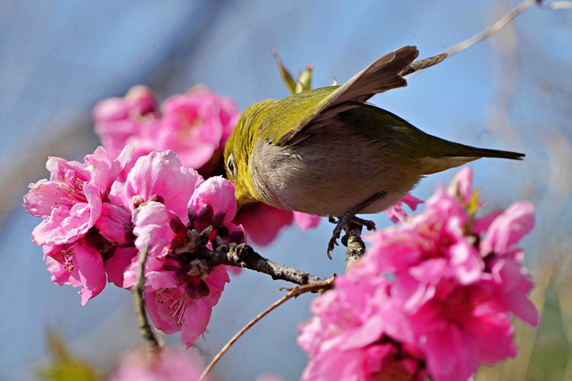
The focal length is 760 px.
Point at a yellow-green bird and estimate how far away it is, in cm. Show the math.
Pixel: (338, 146)
Endpoints: (226, 165), (521, 153)
Span in pixels = √((521 - 226)² + (165 - 153)²) = 295 px
Physical span ≈ 10.0 cm
Distance = focal length · physical span / span in pixels = 760 · 10.0 / 295 = 25.8 cm
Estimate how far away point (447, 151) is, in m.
0.263
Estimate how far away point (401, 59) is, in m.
0.205
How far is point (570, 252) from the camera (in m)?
0.274
